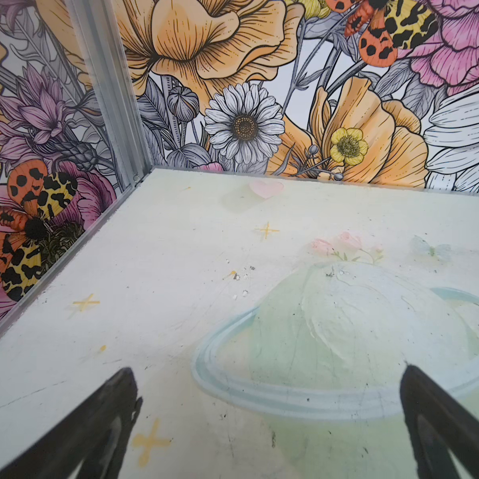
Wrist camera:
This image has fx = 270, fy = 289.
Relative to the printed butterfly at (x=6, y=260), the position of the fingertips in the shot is lower.
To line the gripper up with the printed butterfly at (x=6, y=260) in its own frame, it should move 27.4 cm left and 6.4 cm down.
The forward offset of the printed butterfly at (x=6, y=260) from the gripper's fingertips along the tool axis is 18.1 cm.
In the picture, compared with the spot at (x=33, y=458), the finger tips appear higher.
